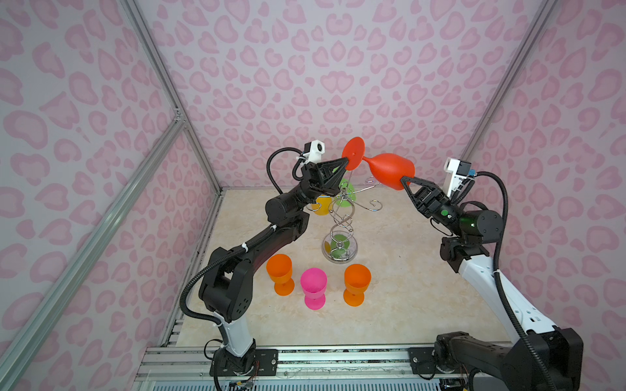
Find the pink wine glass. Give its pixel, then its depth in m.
(314, 289), 0.730 m
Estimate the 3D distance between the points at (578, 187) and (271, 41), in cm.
99.6
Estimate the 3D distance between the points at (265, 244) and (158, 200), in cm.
55.4
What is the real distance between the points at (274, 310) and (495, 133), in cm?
106.9
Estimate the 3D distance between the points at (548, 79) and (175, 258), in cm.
139.2
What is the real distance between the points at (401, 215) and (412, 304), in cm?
40.6
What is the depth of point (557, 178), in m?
0.721
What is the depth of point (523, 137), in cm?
83.5
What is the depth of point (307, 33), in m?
0.779
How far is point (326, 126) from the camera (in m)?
1.017
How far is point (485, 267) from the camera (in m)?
0.525
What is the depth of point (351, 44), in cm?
80.0
